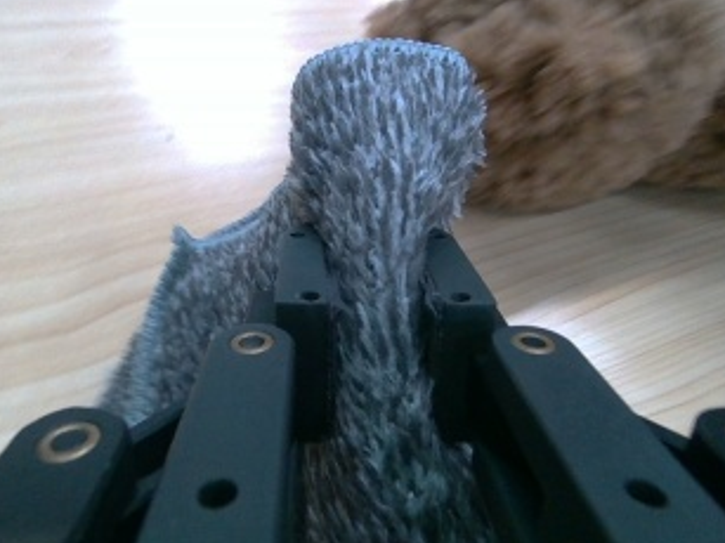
Query: Which of the two, the grey knitted garment at (379, 142) or the spot at (589, 34), is further from the camera?
A) the grey knitted garment at (379, 142)
B) the spot at (589, 34)
Result: B)
Query: I'm trying to figure out if the spot at (331, 308) or the spot at (615, 263) is closer to the camera. Which?
A) the spot at (615, 263)
B) the spot at (331, 308)
Result: B)
Query: Estimate the distance from the camera to the spot at (683, 220).
A) 0.27 m
B) 0.17 m
Result: A)
Query: The spot at (608, 345) further away than the spot at (395, 341)?
A) Yes
B) No
Result: A)
Query: How far into the scene is the spot at (591, 435), counting from the camera?
A) 0.10 m
B) 0.16 m
C) 0.06 m
Result: C)
